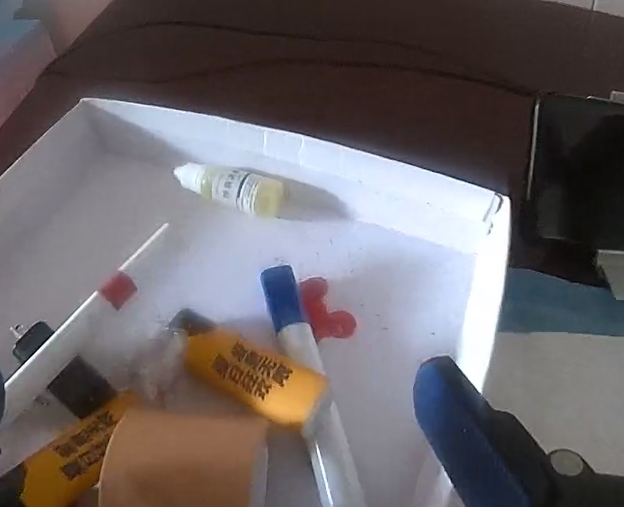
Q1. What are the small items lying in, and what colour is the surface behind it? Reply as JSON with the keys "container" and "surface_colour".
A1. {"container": "shallow white box", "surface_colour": "dark brown"}

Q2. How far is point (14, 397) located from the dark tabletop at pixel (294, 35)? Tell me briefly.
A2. The real-world distance between point (14, 397) and the dark tabletop at pixel (294, 35) is approximately 31.2cm.

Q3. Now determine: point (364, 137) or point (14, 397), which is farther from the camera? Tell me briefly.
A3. Of point (364, 137) and point (14, 397), the one with the larger depth is point (364, 137).

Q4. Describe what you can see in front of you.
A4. A shallow white box holds a mix of small items, including white pens or markers with blue and red parts, yellow-orange tubes with dark printing, a small bottle of pale yellow liquid, a red lobed object and a tan roll-like object. The box rests on a dark brown surface, with a black-faced device and some blue and pale material off to the right. Part of your blue and black gripper shows at the lower right.

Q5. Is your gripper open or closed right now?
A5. My gripper is open.

